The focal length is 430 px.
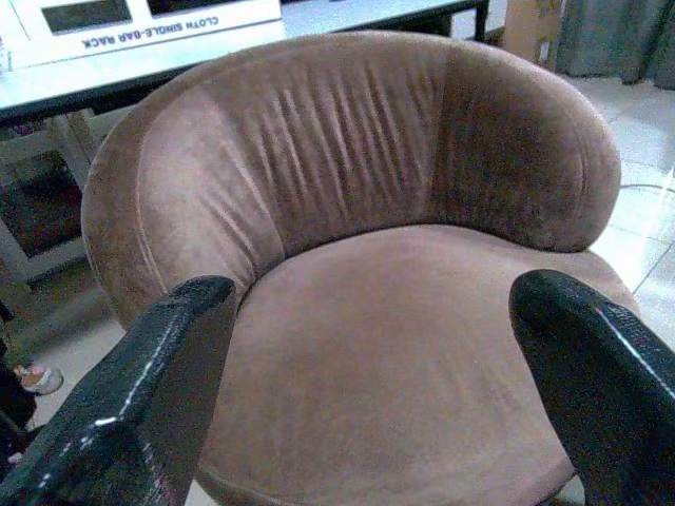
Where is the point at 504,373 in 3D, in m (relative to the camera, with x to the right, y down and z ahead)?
(0.205, 0.153, 0.540)

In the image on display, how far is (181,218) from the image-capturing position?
1.999 feet

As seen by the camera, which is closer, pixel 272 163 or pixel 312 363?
pixel 312 363

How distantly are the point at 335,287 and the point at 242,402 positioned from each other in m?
0.24

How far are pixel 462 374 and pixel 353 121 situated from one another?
489mm

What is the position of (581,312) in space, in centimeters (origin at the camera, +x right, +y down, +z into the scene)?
(4.3, 1.1, 7.8)

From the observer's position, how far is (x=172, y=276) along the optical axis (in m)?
0.58

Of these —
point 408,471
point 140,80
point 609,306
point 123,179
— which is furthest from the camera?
point 140,80

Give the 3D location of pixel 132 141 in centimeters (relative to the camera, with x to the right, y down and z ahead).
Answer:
(-30.6, -16.1, 62.5)

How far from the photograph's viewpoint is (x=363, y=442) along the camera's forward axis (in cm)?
49.6

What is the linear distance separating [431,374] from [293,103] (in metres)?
0.52

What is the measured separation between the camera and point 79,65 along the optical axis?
91.0 cm

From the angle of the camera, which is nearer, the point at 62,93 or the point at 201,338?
the point at 201,338

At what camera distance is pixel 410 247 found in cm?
79.5

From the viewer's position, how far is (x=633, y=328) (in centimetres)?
7.1

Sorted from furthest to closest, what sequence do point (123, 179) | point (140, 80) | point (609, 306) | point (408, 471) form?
point (140, 80) > point (123, 179) > point (408, 471) > point (609, 306)

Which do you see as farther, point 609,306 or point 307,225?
point 307,225

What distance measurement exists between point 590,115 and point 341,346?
1.785ft

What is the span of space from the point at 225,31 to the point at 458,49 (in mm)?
645

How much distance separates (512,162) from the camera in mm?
743

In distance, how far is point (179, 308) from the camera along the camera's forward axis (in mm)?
78

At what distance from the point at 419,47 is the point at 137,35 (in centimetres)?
69.9

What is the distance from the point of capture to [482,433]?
0.50m
